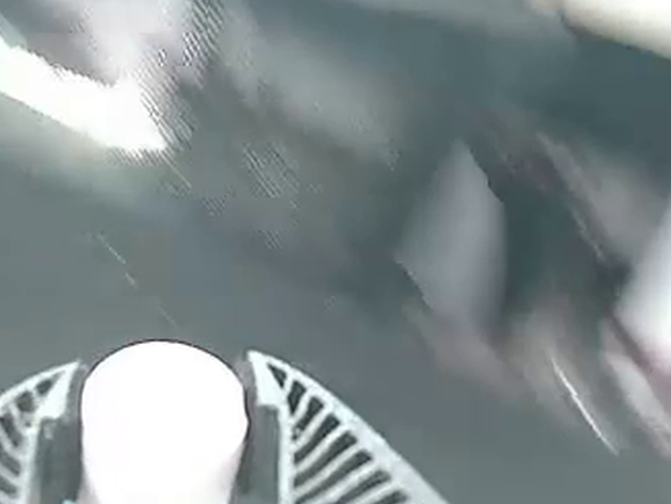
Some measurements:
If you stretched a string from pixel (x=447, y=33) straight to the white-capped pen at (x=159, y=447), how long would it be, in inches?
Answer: 17.5 in
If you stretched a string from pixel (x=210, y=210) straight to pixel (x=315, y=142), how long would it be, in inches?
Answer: 3.2 in
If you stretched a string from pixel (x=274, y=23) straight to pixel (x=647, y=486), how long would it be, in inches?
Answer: 12.5 in
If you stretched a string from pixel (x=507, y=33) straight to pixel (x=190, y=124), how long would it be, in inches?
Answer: 8.3 in
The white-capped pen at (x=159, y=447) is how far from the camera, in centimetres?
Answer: 11.6 cm
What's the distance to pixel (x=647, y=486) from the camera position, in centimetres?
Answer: 49.0 cm
